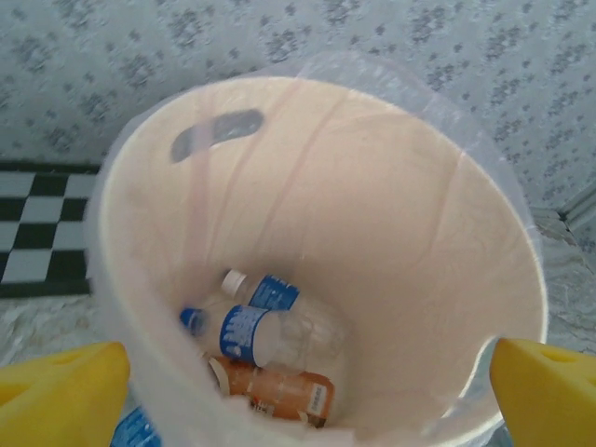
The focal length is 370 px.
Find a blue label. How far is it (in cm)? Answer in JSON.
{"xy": [274, 293], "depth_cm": 41.5}
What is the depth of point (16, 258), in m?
0.403
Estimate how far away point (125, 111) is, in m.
0.501
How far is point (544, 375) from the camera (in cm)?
7.2
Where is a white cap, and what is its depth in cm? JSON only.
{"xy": [235, 277], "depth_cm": 43.5}
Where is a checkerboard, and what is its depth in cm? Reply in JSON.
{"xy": [42, 205], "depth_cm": 45.0}
